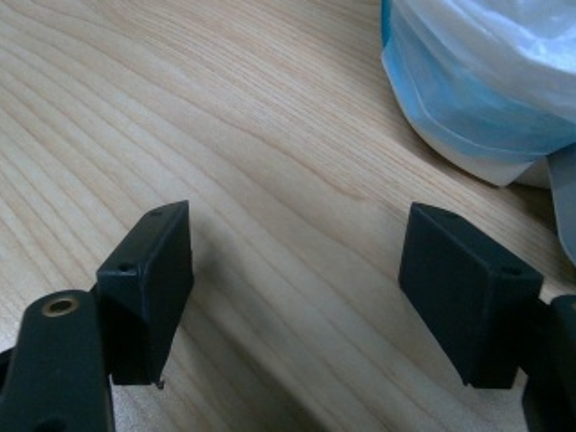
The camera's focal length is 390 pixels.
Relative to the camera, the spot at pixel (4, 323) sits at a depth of 9.6cm.
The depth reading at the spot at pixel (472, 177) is 12.9cm.
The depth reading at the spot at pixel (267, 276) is 10.7cm.
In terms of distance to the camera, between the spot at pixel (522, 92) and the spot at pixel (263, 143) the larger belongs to the spot at pixel (263, 143).
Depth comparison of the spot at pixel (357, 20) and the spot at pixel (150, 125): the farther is the spot at pixel (357, 20).
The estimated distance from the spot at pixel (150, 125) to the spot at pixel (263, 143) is 4.0cm.
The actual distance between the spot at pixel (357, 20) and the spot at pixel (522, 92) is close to 11.0cm.
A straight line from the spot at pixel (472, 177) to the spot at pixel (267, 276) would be 7.3cm long.
